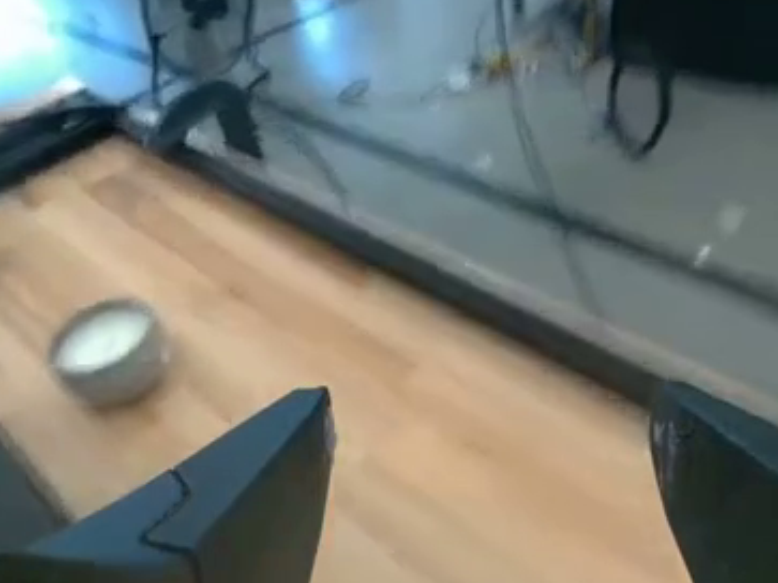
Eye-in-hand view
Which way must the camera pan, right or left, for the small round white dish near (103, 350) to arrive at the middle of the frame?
left

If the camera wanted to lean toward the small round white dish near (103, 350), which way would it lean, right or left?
left

